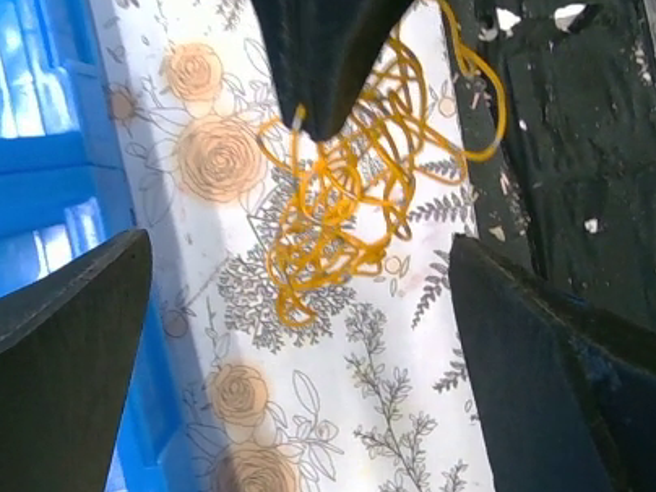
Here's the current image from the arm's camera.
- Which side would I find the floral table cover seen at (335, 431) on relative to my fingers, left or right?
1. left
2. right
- 2
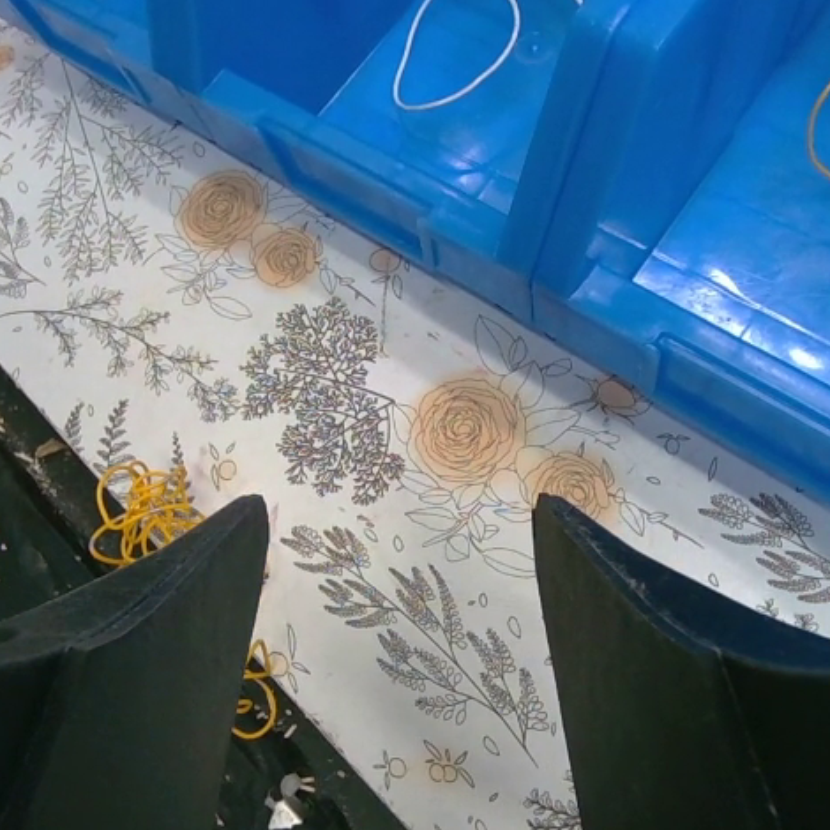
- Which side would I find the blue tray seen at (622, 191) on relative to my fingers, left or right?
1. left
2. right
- 2
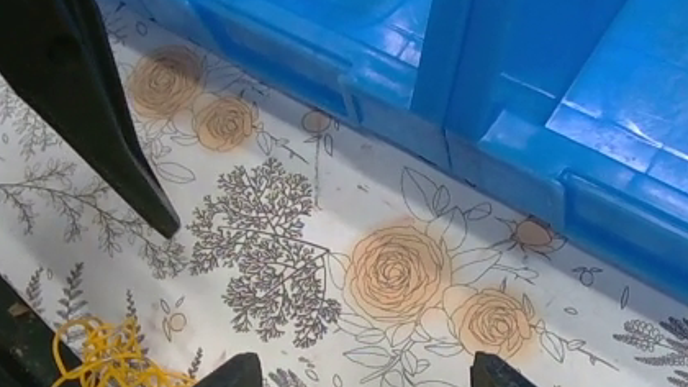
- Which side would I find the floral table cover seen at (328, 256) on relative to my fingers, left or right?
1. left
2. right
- 1
